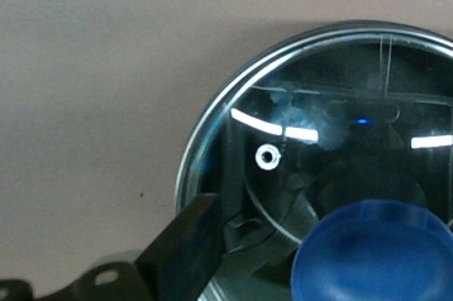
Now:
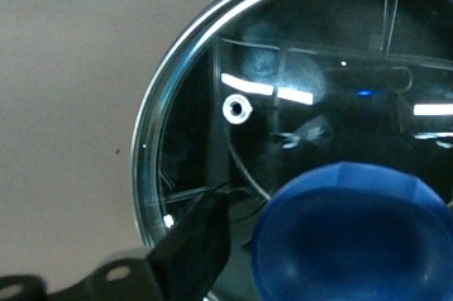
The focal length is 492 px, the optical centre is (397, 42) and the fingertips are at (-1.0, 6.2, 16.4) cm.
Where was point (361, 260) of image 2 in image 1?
[380, 281]
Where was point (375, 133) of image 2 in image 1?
[378, 164]
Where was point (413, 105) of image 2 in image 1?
[409, 138]
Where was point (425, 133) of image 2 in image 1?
[423, 163]
